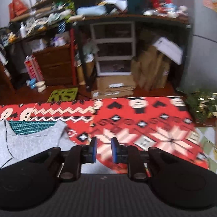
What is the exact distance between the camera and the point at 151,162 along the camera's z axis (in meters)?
0.074

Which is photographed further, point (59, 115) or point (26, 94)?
point (26, 94)

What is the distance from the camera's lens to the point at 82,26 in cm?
106.6

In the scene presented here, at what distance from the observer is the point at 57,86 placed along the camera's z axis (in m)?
1.424

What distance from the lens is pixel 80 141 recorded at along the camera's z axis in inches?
10.89

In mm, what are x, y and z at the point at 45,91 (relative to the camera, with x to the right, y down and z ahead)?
(-794, -225, 1416)

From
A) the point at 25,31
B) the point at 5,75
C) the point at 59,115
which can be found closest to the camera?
the point at 59,115

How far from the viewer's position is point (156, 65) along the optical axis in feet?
3.353

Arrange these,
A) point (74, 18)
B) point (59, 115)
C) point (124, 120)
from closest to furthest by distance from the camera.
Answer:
point (124, 120)
point (59, 115)
point (74, 18)

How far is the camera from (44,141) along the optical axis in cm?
25.8

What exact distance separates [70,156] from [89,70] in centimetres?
122.1

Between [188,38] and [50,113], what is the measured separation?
112.5 cm

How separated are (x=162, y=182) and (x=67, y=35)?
4.417 feet

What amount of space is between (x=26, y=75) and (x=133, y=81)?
1.760 meters

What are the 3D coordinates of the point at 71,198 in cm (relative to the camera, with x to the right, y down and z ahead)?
(-1.5, 3.7, 3.9)

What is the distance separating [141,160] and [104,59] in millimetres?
1414

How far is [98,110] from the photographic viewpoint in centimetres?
34.6

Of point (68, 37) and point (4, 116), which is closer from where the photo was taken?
point (4, 116)

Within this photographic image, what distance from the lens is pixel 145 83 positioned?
120.5 centimetres

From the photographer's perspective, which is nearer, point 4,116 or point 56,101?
point 4,116

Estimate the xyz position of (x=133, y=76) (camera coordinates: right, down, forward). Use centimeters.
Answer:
(28.0, -35.7, 131.7)

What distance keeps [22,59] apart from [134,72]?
1825 millimetres

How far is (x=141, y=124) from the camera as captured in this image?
0.296 metres
